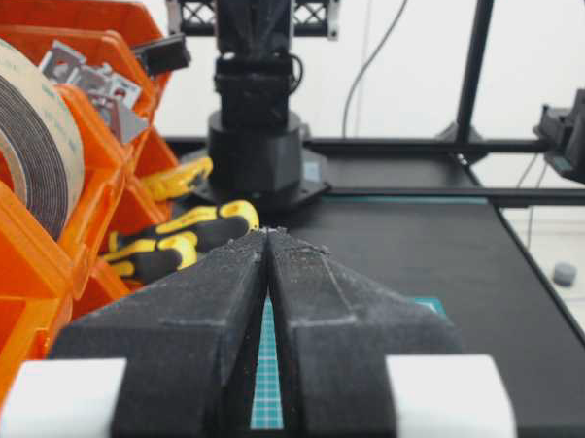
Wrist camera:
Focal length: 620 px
<question>Quick one: depth of pixel [9, 195]?
[A] 20.7 cm
[B] 39.5 cm</question>
<answer>A</answer>
<question>distance camera pixel [406, 202]
[A] 121.8 cm
[B] 86.0 cm</question>
<answer>B</answer>
<question>From where this photo was taken, how far away is pixel [5, 192]?
[A] 12.2 cm
[B] 20.6 cm
[C] 34.8 cm</question>
<answer>B</answer>
<question>Work out how far pixel [137, 190] is from the camera's viewpoint.
[A] 91.4 cm
[B] 43.9 cm</question>
<answer>B</answer>
